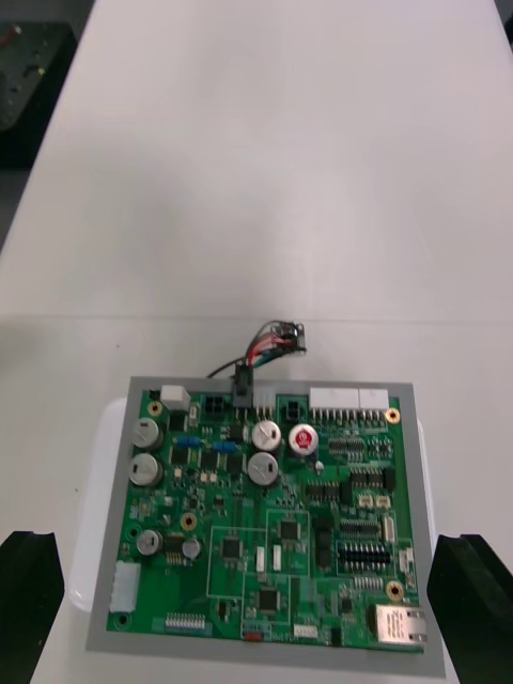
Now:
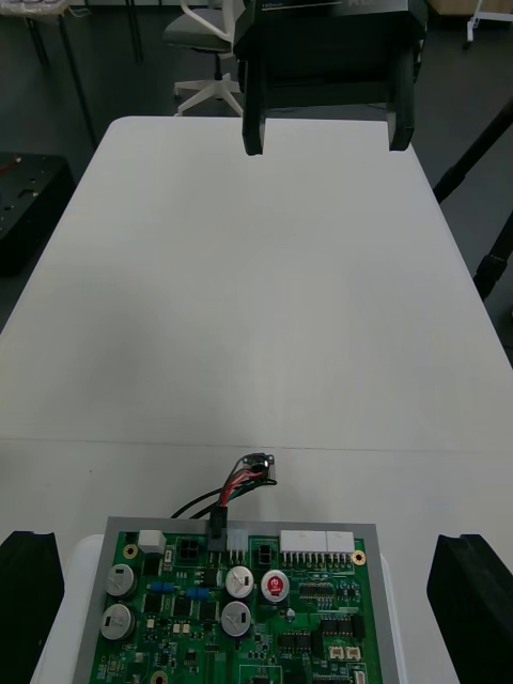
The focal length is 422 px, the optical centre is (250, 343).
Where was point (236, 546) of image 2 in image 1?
[263, 403]
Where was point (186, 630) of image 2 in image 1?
[213, 479]
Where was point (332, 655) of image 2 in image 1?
[361, 503]
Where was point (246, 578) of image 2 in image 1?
[273, 432]
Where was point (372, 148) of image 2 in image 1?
out of view
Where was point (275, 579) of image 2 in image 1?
[303, 433]
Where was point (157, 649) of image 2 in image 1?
[185, 494]
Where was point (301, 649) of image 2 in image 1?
[330, 497]
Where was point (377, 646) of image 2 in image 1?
[408, 496]
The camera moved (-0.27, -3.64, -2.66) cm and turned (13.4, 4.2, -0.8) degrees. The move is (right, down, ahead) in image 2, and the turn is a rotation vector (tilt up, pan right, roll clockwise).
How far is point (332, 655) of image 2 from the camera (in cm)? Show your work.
In image 1: (361, 503)
Lens distortion: too large to triangulate
Depth by eye ≈ 24.8 cm
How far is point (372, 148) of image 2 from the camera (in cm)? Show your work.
In image 1: out of view, so can't triangulate
Depth by eye ≈ 95.9 cm
